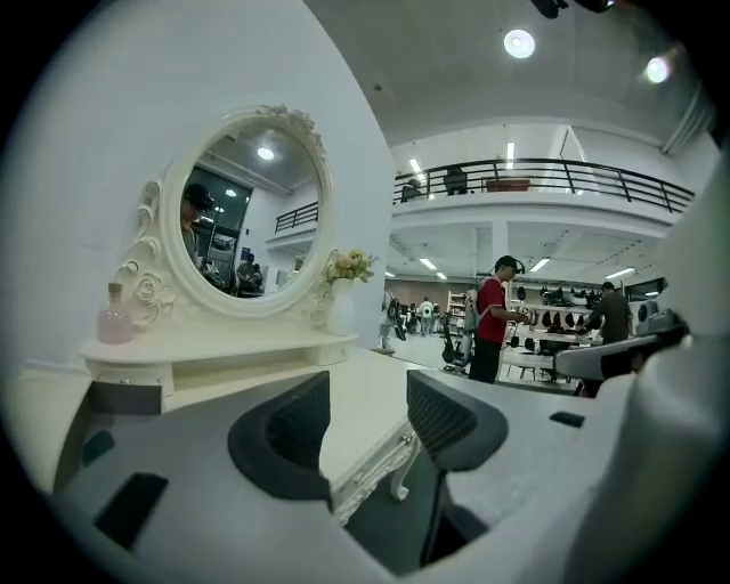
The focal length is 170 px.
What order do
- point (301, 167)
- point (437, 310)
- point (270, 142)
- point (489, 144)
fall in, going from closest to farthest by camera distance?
point (270, 142) → point (301, 167) → point (489, 144) → point (437, 310)

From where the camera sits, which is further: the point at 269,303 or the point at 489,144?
the point at 489,144

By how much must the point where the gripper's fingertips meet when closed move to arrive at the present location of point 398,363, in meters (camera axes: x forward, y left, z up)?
(0.507, -0.112, -0.236)

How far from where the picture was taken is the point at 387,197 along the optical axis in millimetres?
1072

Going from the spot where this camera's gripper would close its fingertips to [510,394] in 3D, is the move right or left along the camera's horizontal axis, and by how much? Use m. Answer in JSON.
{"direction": "right", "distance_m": 0.047}

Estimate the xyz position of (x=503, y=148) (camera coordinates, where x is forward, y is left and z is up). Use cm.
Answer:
(271.9, -318.2, 323.4)

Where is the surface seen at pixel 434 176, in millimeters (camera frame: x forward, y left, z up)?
(3166, -1421, 2363)

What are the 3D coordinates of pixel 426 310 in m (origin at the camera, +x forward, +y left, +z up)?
(5.058, -1.789, -0.721)

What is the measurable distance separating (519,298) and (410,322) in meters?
3.288

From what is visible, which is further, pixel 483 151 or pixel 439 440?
pixel 483 151

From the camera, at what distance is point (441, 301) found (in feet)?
16.913

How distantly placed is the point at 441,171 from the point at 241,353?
432.7 centimetres

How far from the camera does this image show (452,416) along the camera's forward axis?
56mm

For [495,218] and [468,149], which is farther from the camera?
[468,149]

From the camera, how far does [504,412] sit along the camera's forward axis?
0.039 m

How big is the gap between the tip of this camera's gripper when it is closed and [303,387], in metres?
0.050

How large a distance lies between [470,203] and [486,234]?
79.4 cm

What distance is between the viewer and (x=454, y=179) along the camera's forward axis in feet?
9.233

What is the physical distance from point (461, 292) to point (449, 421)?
5643mm

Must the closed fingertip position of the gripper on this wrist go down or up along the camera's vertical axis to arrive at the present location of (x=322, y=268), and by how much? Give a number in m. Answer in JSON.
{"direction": "up", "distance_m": 0.121}

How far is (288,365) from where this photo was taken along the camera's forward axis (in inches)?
18.31

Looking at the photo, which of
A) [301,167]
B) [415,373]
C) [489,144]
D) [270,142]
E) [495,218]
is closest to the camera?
[415,373]

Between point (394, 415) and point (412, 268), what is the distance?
5029mm

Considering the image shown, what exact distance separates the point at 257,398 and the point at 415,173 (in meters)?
4.136

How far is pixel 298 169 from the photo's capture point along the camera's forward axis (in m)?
0.528

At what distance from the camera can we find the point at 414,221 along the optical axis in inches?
119.00

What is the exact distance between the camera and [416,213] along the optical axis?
117.94 inches
